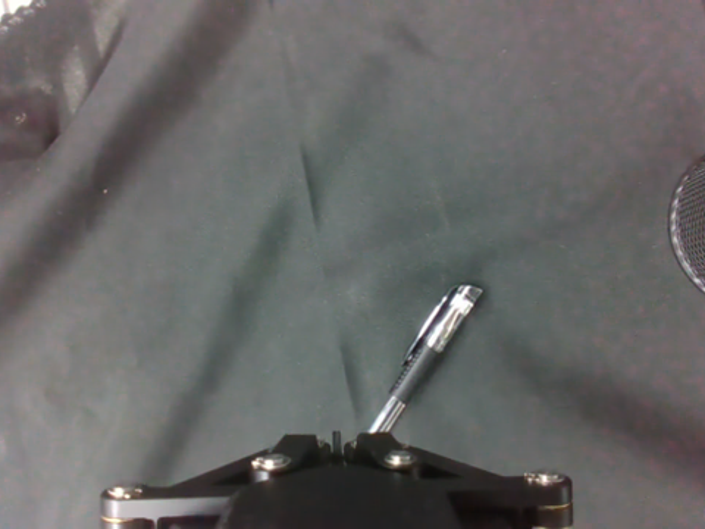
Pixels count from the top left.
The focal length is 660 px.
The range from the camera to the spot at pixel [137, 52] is three hundred thirty-nine millimetres.
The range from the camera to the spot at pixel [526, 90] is three hundred thirty-three millimetres.
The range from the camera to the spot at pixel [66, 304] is three hundred twenty-five millimetres.
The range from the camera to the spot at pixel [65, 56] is three hundred thirty-nine millimetres.
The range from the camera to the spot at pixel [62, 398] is three hundred twenty-one millimetres.
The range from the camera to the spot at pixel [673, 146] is three hundred twenty-seven millimetres.
